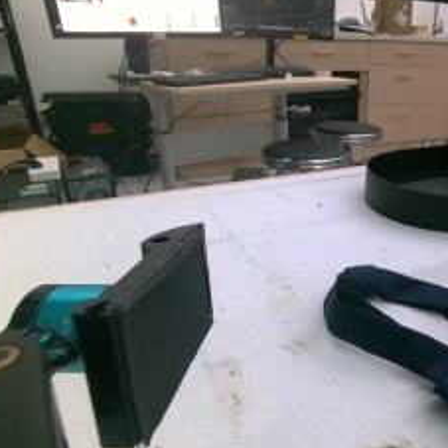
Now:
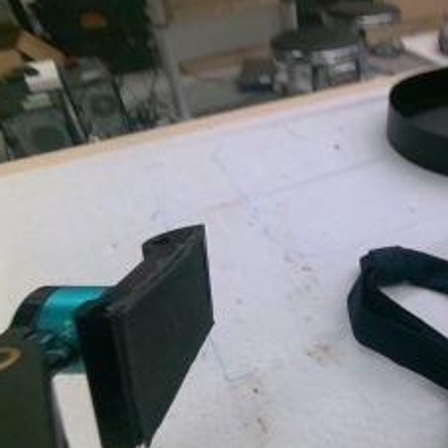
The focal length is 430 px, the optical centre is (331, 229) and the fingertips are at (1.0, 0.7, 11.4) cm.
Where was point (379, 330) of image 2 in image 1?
[352, 321]
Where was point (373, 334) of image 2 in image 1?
[347, 326]
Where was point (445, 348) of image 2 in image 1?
[412, 335]
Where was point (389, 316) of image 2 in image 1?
[361, 307]
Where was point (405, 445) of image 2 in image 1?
[374, 416]
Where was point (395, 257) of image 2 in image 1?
[369, 274]
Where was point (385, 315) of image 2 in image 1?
[357, 305]
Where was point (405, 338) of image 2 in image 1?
[376, 326]
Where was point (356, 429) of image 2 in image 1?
[327, 404]
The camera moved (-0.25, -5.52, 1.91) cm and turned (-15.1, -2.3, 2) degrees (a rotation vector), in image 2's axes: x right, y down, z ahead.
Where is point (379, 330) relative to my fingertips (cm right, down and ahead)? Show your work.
In image 1: (352, 321)
Lens distortion: small
Without the rotation = (352, 321) rotated by (15.1, 2.3, -2) degrees = (370, 205)
Shift in y = 205 - 330 = -125 px
Pixels from centre = 205 - 229 = -24 px
Depth = (focal length · move down - pixels from centre · move ahead) / shift = (430 · (-5.52) - (-24) · 1.91) / (-125) = (-2373.6 - (-45.84)) / (-125) = -2327.76 / (-125) = 18.6 cm
Right of the camera = (x - centre x) · depth / focal length = (379 - 331) · 18.6 / 430 = 2.1 cm
Down from the camera = (y - centre y) · depth / focal length = (330 - 229) · 18.6 / 430 = 4.4 cm
From the fingertips = (right, down, depth) - fingertips = (2.1, 4.4, 18.6) - (1.0, 0.7, 11.4) = (1.1, 3.7, 7.2) cm
Is that point where the fingertips would close? no
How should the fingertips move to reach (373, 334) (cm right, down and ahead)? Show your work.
In image 1: (347, 326)
Lens distortion: small
Without the rotation = (347, 326) rotated by (15.1, 2.3, -2) degrees = (365, 210)
Shift in y = 210 - 334 = -124 px
Pixels from centre = 210 - 229 = -19 px
Depth = (focal length · move down - pixels from centre · move ahead) / shift = (430 · (-5.52) - (-19) · 1.91) / (-124) = (-2373.6 - (-36.29)) / (-124) = -2337.31 / (-124) = 18.8 cm
Right of the camera = (x - centre x) · depth / focal length = (373 - 331) · 18.8 / 430 = 1.8 cm
Down from the camera = (y - centre y) · depth / focal length = (334 - 229) · 18.8 / 430 = 4.6 cm
From the fingertips = (right, down, depth) - fingertips = (1.8, 4.6, 18.8) - (1.0, 0.7, 11.4) = (0.8, 3.9, 7.4) cm
Is that point where the fingertips would close? no
